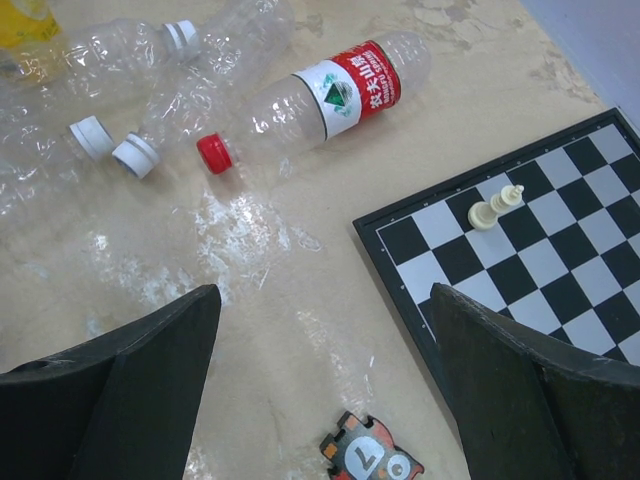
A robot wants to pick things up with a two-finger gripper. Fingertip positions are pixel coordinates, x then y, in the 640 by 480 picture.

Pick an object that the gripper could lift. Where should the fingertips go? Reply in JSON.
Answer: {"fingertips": [[483, 230], [512, 181]]}

